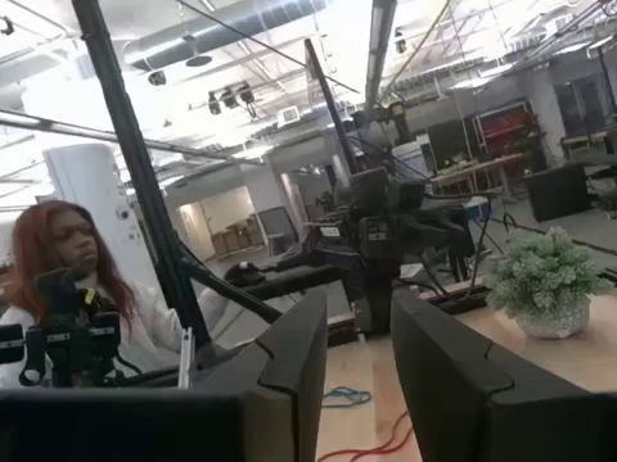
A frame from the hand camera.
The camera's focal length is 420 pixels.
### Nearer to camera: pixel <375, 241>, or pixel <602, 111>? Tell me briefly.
Pixel <375, 241> sits closer.

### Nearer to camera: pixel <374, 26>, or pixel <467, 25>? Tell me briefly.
Pixel <374, 26> sits closer.

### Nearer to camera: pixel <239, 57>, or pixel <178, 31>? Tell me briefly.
Pixel <178, 31> sits closer.

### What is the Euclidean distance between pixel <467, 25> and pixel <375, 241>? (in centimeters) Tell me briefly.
~478 cm

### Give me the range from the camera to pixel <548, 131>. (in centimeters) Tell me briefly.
445 cm from the camera.

